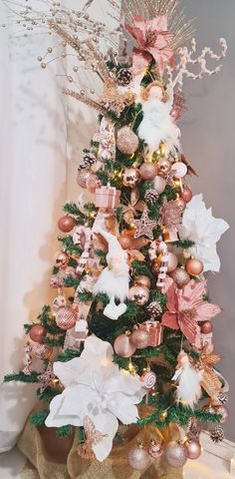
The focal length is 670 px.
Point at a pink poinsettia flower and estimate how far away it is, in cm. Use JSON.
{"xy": [188, 308], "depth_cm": 162.8}
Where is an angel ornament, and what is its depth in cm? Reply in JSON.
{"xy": [114, 277], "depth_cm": 157.9}
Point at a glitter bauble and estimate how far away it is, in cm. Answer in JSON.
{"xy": [126, 141], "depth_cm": 162.7}
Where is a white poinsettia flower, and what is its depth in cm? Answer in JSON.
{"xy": [96, 394], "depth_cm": 161.4}
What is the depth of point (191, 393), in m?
1.612
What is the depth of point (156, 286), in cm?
165.7
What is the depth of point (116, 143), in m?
1.667
